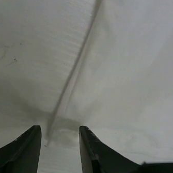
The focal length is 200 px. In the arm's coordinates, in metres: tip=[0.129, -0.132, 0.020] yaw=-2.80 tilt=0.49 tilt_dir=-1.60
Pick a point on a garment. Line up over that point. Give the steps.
Garment: at (162, 58)
Where the gripper would land: (55, 121)
Offset right in the image: about 0.083 m
Offset up in the image: about 0.047 m
Image right, in the arm's axes = (cos(yaw), sin(yaw)) = (cos(-2.80), sin(-2.80)) = (-0.942, -0.335)
Image up, in the arm's axes = (-sin(yaw), cos(yaw)) = (0.335, -0.942)
Move = offset right * image right + offset up * image up = 0.083 * (-0.942, -0.335) + 0.047 * (0.335, -0.942) = (-0.062, -0.072) m
New position = tip + move = (0.129, -0.132) + (-0.062, -0.072) = (0.067, -0.204) m
Distance to move = sqrt((-0.062)^2 + (-0.072)^2) = 0.095 m
Already lined up (within 0.02 m)? 0.095 >= 0.02, so no
